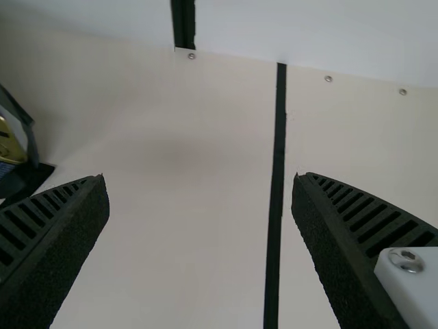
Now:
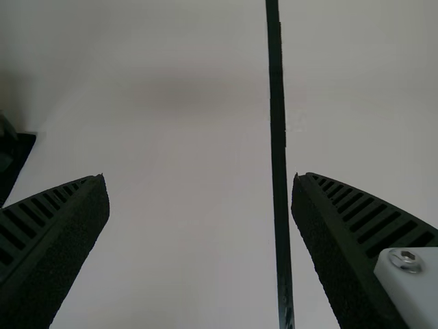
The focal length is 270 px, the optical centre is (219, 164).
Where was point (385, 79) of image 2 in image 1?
[370, 173]
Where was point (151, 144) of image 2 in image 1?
[159, 194]
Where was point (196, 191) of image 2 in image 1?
[193, 245]
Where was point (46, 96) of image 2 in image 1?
[75, 136]
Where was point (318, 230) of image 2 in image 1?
on the gripper
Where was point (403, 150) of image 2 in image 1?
hidden
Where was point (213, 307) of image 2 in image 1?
out of view
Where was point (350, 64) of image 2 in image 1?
[341, 156]
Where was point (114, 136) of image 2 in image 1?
[127, 180]
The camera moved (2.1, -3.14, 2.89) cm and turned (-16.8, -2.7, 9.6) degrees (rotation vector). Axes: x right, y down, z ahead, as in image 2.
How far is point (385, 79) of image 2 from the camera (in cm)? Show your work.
Same point in image 1: (370, 173)
Lens distortion: small
With the camera's turn undone = (370, 173) rotated by (16.8, 2.7, -9.6) degrees = (388, 63)
Parallax in y = 63 - 79 = -16 px
Pixels from centre = 63 - 164 = -101 px
Depth = (focal length * move down - pixels from centre * move ahead) / parallax = (270 * (-3.14) - (-101) * 2.89) / (-16) = (-847.8 - (-291.89)) / (-16) = -555.91 / (-16) = 34.7 cm
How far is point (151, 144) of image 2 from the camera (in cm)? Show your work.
Same point in image 1: (159, 194)
Lens distortion: small
With the camera's turn undone = (159, 194) rotated by (16.8, 2.7, -9.6) degrees = (171, 123)
Parallax in y = 123 - 144 = -21 px
Pixels from centre = 123 - 164 = -41 px
Depth = (focal length * move down - pixels from centre * move ahead) / parallax = (270 * (-3.14) - (-41) * 2.89) / (-21) = (-847.8 - (-118.49)) / (-21) = -729.31 / (-21) = 34.7 cm
